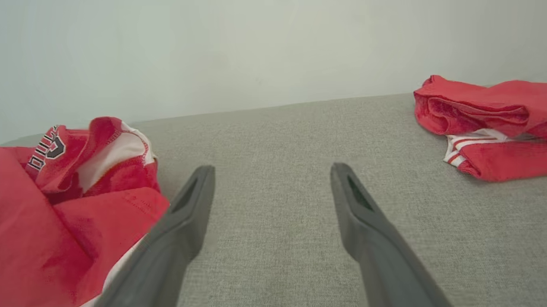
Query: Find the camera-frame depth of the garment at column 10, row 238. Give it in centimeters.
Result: Roughly 19.5 centimeters
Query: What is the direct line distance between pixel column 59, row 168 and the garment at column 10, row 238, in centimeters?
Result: Roughly 5.9 centimeters
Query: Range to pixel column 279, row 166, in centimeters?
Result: Roughly 30.0 centimeters
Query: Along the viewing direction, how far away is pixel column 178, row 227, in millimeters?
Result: Roughly 82 millimeters
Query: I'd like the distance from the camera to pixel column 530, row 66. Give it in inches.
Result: Roughly 20.4 inches
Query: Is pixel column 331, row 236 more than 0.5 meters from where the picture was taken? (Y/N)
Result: N
